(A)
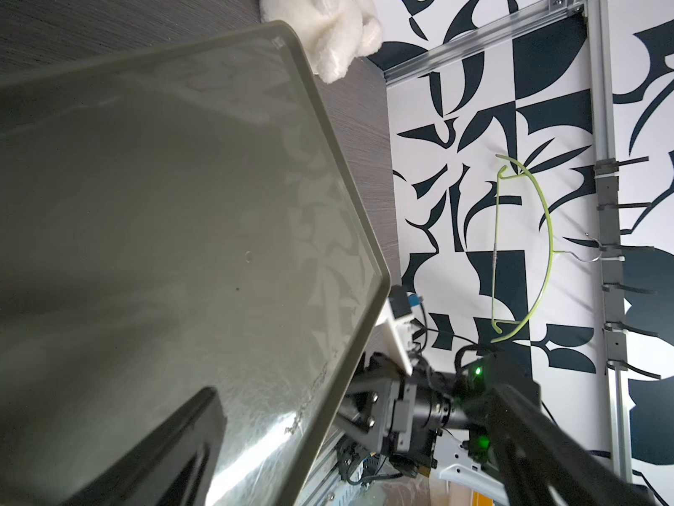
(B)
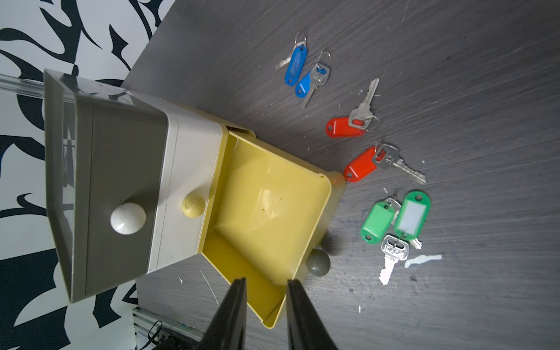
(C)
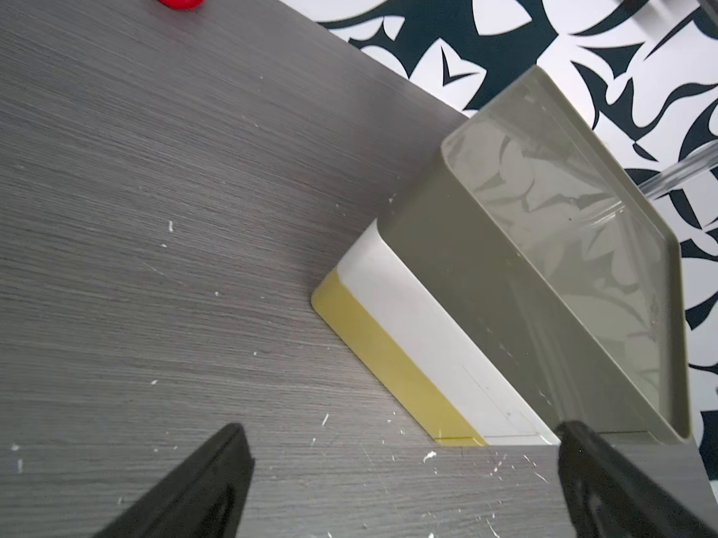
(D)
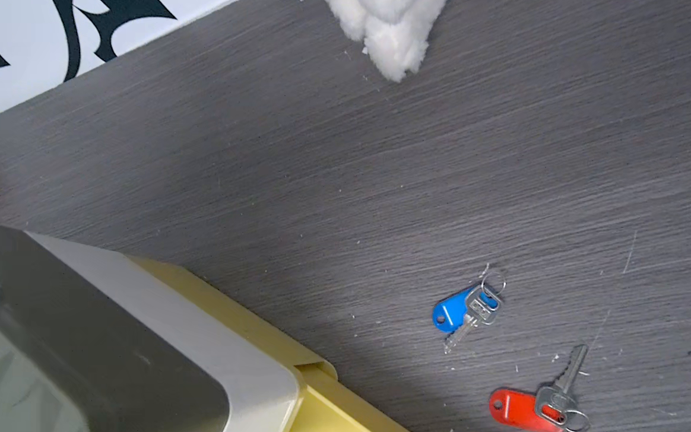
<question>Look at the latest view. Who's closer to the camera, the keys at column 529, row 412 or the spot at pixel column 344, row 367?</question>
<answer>The keys at column 529, row 412 is nearer.</answer>
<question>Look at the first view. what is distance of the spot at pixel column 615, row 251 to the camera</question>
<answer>I'd estimate 21.2 inches.</answer>
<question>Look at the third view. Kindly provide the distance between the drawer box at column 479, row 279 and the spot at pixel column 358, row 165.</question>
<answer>That's roughly 11.4 inches.</answer>
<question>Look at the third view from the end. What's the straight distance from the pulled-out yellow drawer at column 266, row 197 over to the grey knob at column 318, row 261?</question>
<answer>Close to 4.9 inches.</answer>
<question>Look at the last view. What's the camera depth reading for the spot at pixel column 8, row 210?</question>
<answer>Roughly 20.8 inches.</answer>
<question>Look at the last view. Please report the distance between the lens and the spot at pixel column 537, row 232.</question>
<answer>That's 11.3 inches.</answer>
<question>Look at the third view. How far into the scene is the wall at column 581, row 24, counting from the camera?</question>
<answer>It's about 18.8 inches away.</answer>
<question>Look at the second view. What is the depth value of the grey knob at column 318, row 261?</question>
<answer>Roughly 9.0 inches.</answer>
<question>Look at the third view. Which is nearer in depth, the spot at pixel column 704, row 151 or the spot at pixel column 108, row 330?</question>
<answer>That would be the spot at pixel column 108, row 330.</answer>
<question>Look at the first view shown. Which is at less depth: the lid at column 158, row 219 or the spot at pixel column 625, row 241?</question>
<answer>Pretty sure it's the lid at column 158, row 219.</answer>
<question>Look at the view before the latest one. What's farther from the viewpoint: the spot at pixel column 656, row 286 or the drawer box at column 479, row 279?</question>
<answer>The spot at pixel column 656, row 286 lies farther out.</answer>
